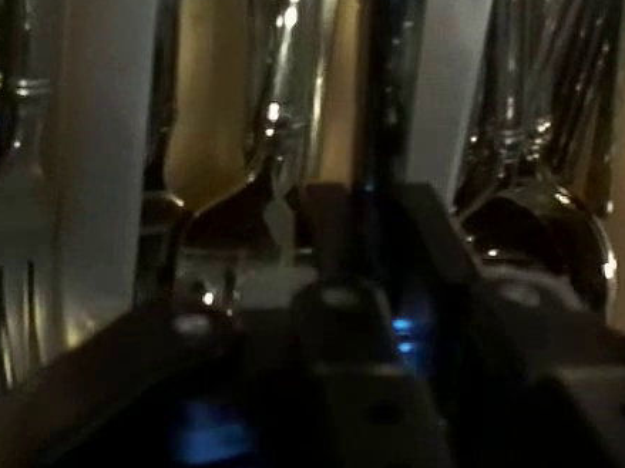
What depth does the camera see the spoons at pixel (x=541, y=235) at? Around 0.254 meters.
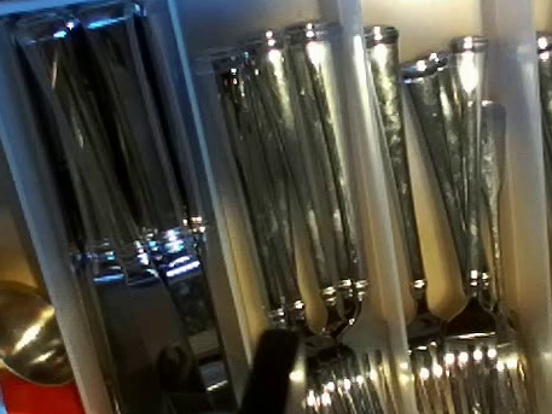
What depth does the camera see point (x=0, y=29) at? Around 0.346 meters.
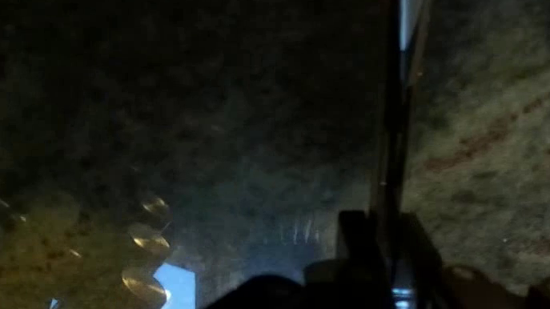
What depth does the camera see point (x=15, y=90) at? Around 0.184 meters.
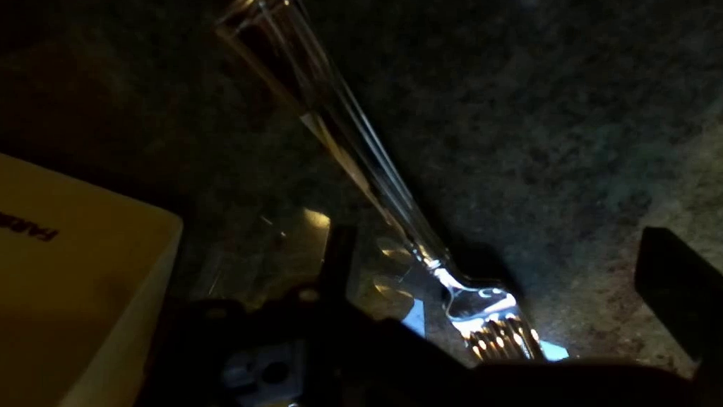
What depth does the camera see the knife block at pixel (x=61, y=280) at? Around 0.155 meters.
